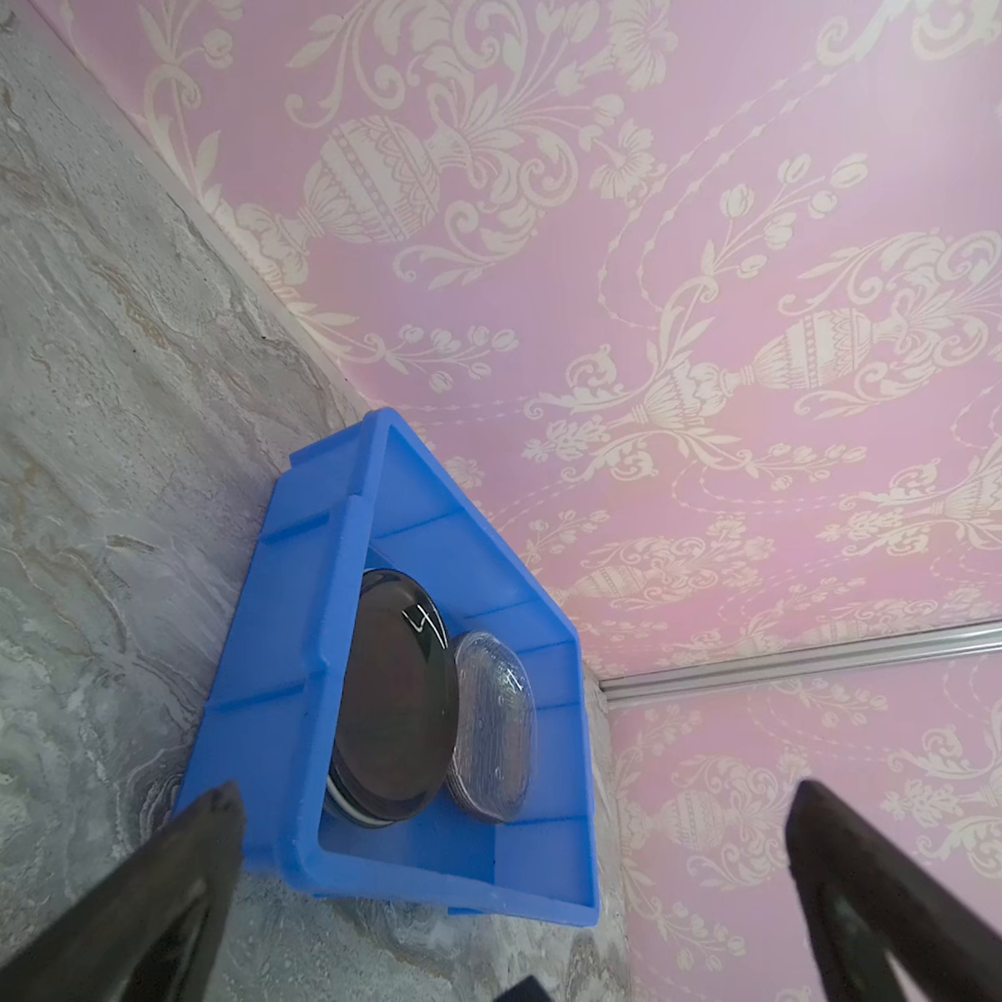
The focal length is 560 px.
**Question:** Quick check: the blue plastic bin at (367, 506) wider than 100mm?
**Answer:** yes

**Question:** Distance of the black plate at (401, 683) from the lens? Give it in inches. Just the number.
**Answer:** 15.7

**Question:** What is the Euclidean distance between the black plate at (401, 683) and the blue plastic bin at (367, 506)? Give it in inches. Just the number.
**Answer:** 5.8

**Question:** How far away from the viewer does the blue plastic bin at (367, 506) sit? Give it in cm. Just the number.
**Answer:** 31.2

